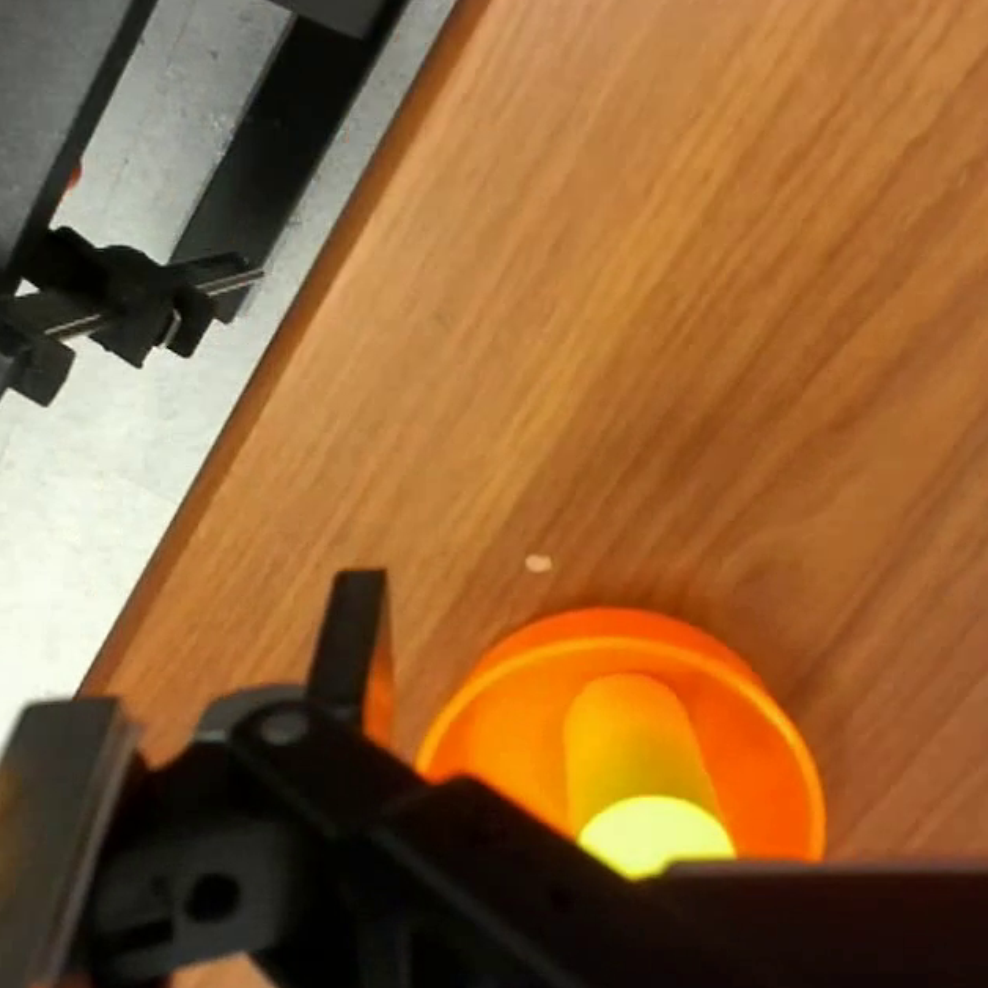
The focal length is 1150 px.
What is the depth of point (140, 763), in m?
0.111
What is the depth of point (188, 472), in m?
1.133
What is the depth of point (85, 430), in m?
1.129
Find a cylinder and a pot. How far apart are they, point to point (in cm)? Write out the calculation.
Cylinder: at (644, 774), depth ~ 20.4 cm
Pot: at (501, 704), depth ~ 27.2 cm
Difference in the image plane ~ 2.5 cm
Depth difference = 27.2 - 20.4 = 6.8 cm
Distance = sqrt(difference in the image plane**2 + depth difference**2) = sqrt(2.5**2 + 6.8**2) = 7.2 cm
